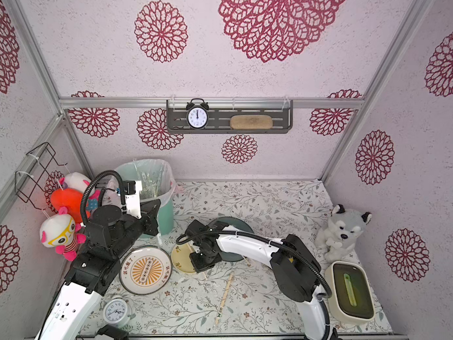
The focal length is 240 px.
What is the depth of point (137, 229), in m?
0.580
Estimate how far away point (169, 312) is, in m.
0.840
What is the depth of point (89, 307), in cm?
46.0
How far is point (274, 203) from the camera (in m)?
1.153
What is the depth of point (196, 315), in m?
0.836
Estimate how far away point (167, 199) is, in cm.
84.4
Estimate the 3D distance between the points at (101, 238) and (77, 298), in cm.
11.6
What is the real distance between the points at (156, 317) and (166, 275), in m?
0.149
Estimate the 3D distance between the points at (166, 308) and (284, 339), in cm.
40.2
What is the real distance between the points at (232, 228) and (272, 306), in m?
0.382
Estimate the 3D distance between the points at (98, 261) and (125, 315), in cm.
38.9
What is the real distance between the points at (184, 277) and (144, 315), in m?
0.187
